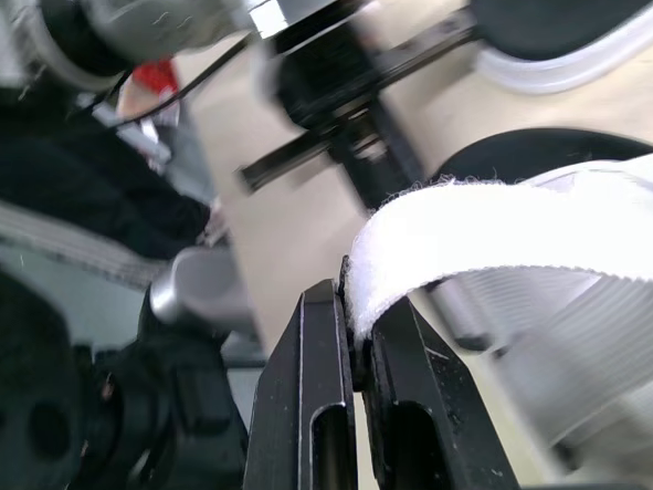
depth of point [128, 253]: 757 mm
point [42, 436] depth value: 211 mm
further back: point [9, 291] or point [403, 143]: point [9, 291]
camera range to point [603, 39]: 185 mm
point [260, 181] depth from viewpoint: 216 mm
